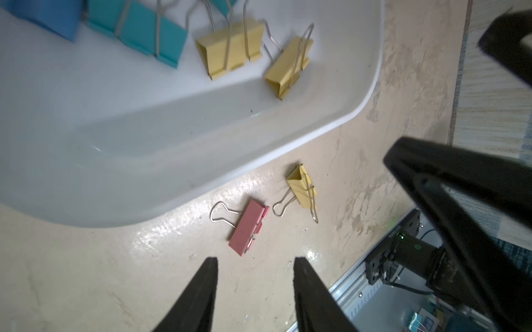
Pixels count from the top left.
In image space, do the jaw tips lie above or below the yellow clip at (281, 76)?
In the shot, the jaw tips are below the yellow clip at (281, 76).
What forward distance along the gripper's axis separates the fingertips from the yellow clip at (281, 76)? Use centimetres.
It's 11.4 centimetres.
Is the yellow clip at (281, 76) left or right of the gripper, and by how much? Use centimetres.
Maybe 2.1 centimetres to the right.
